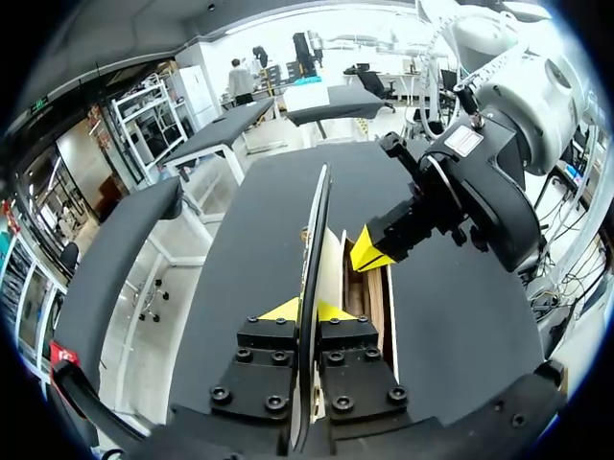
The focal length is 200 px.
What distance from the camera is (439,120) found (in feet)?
4.930

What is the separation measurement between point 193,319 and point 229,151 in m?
1.218

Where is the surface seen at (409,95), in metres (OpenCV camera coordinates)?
(2.441, -3.170, 3.624)

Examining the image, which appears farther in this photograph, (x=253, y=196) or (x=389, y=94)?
(x=389, y=94)

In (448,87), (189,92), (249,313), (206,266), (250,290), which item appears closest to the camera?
(249,313)

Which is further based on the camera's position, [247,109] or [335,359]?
[247,109]

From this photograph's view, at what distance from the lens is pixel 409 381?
0.656ft

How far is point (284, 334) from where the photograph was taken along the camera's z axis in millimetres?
75

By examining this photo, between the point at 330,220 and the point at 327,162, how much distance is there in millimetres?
279

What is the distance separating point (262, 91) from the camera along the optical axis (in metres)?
4.064

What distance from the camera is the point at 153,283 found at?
1.382 metres

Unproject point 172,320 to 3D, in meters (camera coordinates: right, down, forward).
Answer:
(-0.991, 0.682, 1.141)

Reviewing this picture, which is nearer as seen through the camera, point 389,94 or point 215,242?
point 215,242

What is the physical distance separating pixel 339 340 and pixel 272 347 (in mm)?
27

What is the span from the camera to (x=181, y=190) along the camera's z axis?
0.961m

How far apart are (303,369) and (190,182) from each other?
3334 millimetres

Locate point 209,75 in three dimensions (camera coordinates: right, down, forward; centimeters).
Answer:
(-239.9, -378.3, 352.1)

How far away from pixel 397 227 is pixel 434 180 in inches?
1.98

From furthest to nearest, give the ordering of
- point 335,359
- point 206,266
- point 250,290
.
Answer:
1. point 206,266
2. point 250,290
3. point 335,359

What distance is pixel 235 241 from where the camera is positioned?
1.549ft

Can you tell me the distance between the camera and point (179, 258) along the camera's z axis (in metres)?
1.512

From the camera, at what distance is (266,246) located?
0.442m

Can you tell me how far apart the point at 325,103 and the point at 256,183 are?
3.481ft
